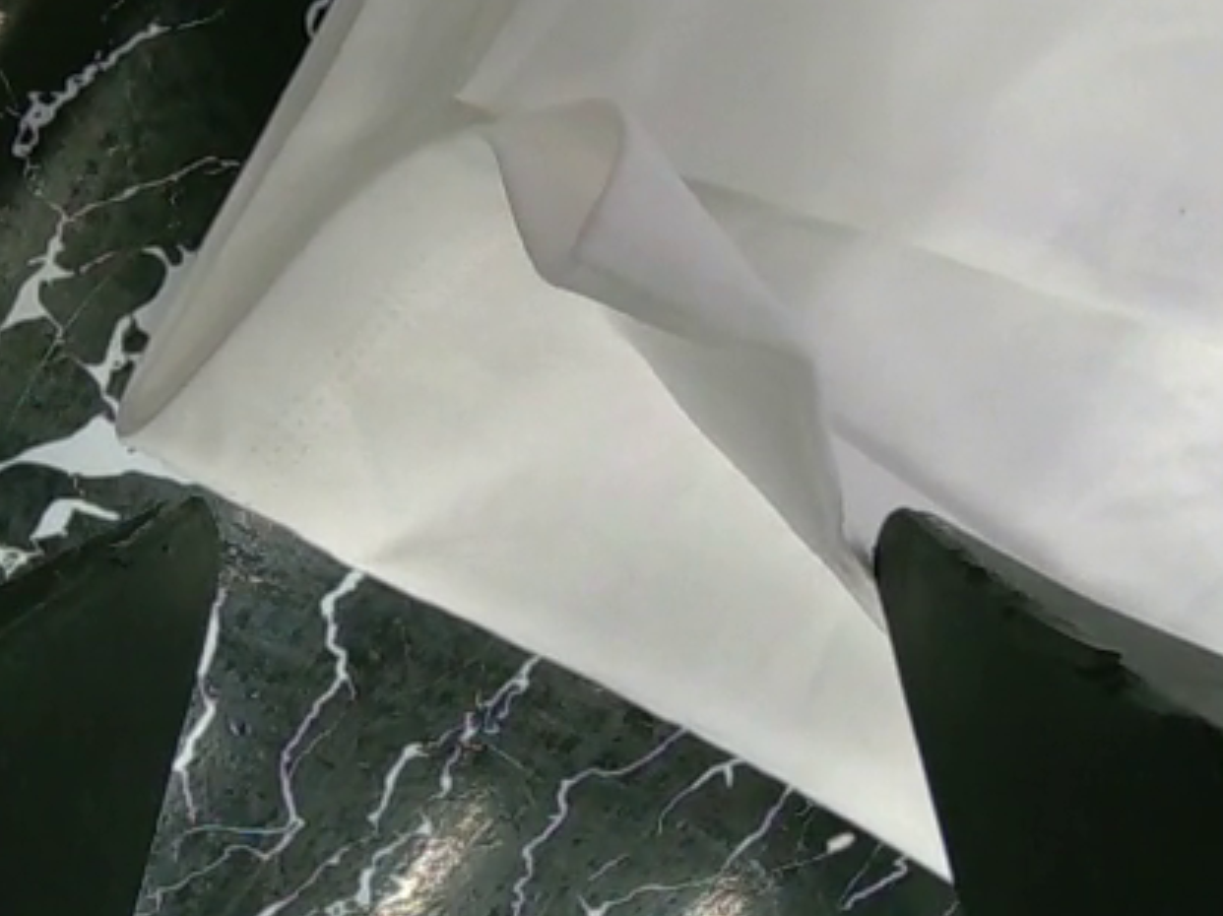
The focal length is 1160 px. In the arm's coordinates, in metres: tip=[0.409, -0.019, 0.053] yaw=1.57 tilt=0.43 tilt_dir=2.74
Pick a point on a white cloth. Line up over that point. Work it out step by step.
White cloth: at (849, 98)
Where the gripper would land: (506, 399)
Error right in the picture ~ 0.052 m
Error up in the picture ~ 0.047 m
Picture right, in the arm's axes = (cos(yaw), sin(yaw)) = (cos(1.57), sin(1.57)) = (0.001, 1.000)
Picture up, in the arm's axes = (-sin(yaw), cos(yaw)) = (-1.000, 0.001)
Move = error right * picture right + error up * picture up = 0.052 * (0.001, 1.000) + 0.047 * (-1.000, 0.001) = (-0.047, 0.052) m
Target = tip + move = (0.409, -0.019) + (-0.047, 0.052) = (0.362, 0.033) m
Distance to move = sqrt((-0.047)**2 + 0.052**2) = 0.070 m
Already lined up (within 0.02 m)? 0.070 >= 0.02, so no
